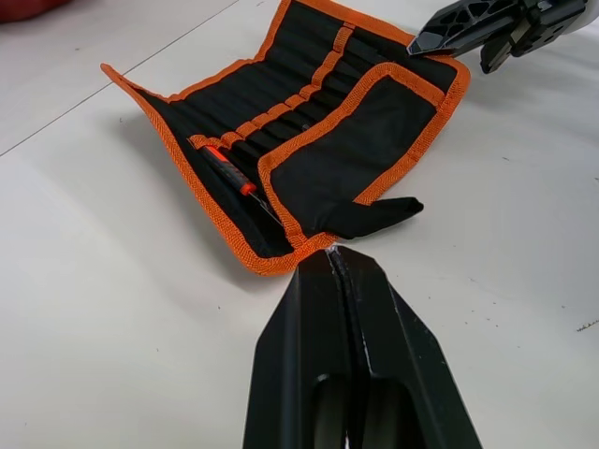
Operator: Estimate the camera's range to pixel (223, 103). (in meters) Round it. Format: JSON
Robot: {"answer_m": 0.26}
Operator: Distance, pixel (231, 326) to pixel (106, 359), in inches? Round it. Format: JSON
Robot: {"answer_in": 2}
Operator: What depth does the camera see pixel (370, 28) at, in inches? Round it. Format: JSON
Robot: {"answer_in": 10}
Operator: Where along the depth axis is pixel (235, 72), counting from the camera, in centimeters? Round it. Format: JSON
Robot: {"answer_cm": 28}
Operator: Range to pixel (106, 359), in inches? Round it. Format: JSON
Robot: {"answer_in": 6}
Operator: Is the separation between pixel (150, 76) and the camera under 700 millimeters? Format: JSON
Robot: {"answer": true}
